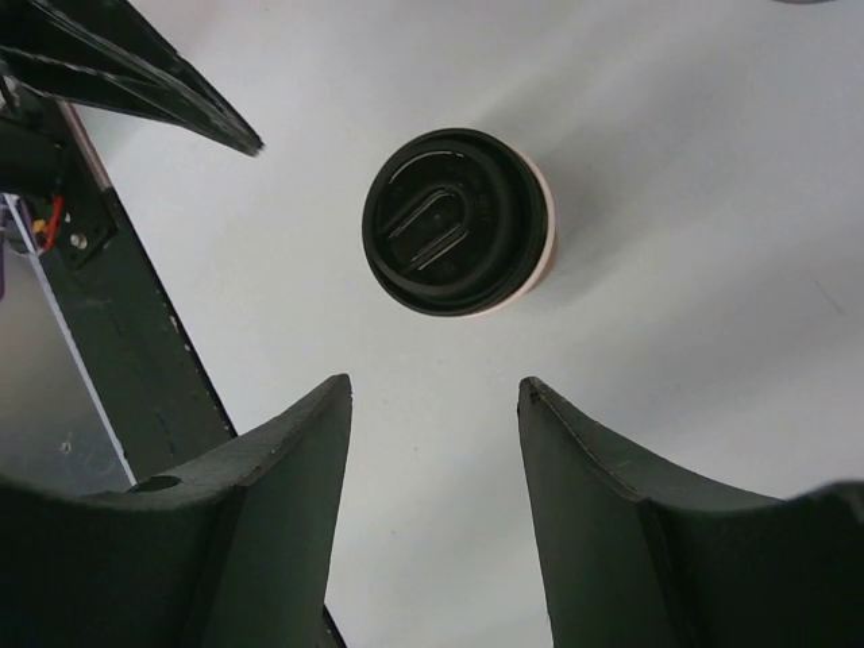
Operator: In the direction the gripper is pointing, how far off is the coffee at (459, 222) (centimetres)? Format: JSON
Robot: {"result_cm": 10.7}
Operator: Do we move right or left to line up with the coffee at (459, 222)? Format: JSON
Robot: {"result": "right"}
